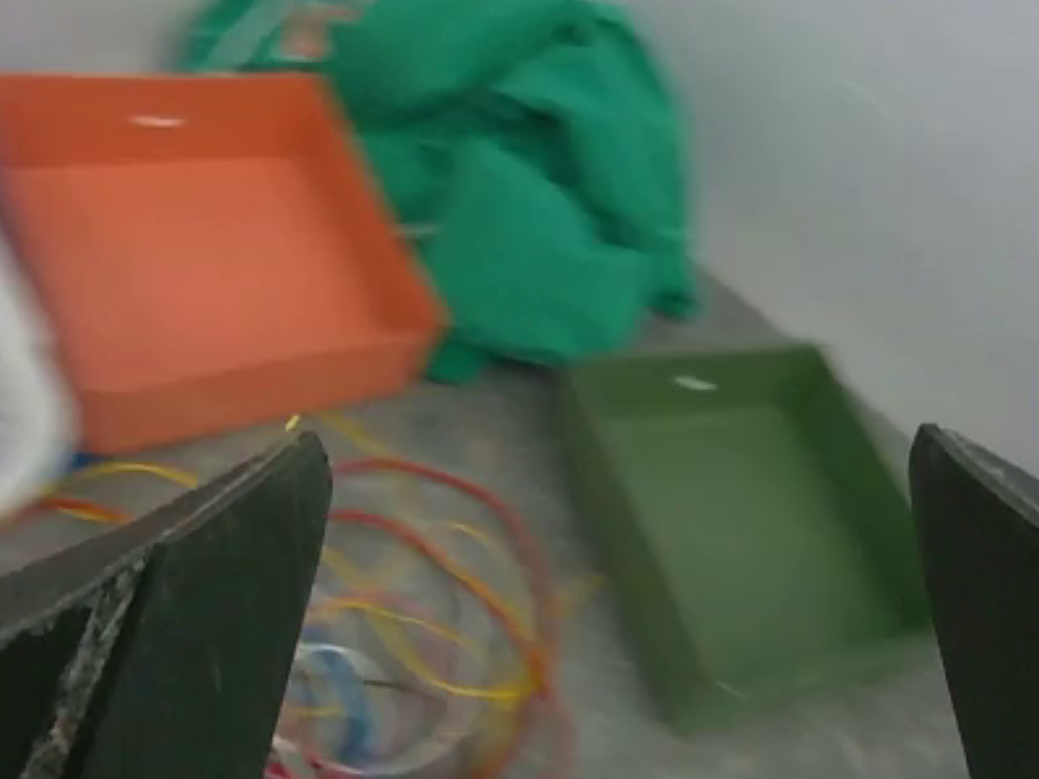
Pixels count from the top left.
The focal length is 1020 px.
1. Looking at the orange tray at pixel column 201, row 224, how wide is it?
18.0 cm.
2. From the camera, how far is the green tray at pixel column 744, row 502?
62.7 cm.
